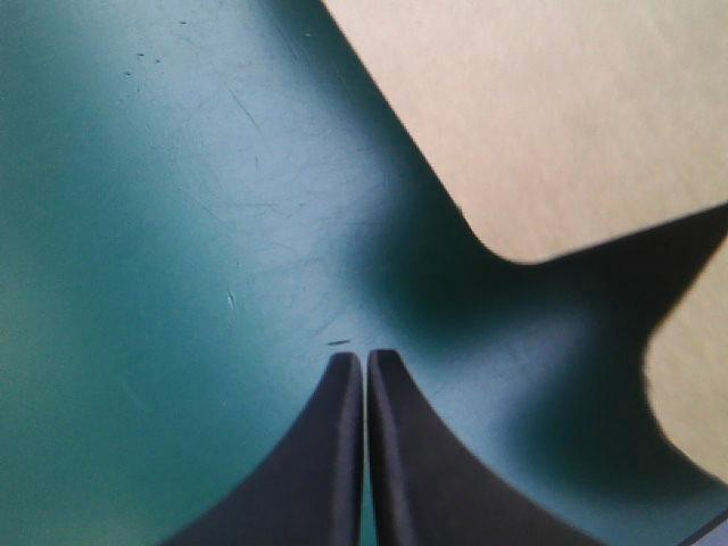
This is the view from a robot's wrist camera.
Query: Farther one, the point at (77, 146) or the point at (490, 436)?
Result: The more distant is the point at (77, 146).
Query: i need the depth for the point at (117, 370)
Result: Estimated at 225 millimeters.
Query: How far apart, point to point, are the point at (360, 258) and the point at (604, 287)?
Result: roughly 103 millimeters
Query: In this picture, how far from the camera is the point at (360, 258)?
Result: Roughly 243 millimeters from the viewpoint.
